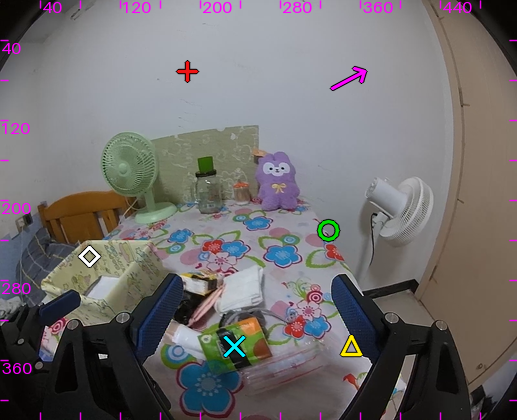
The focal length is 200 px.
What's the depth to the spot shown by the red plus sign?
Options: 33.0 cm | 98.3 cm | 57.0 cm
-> 57.0 cm
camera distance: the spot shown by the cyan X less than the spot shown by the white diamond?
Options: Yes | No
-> Yes
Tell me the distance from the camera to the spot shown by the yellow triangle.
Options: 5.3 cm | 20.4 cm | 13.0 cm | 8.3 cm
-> 20.4 cm
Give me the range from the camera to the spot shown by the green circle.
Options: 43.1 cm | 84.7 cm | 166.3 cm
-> 84.7 cm
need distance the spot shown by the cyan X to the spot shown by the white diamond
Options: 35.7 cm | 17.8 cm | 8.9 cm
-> 35.7 cm
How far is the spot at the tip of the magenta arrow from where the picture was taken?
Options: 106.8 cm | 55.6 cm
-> 55.6 cm
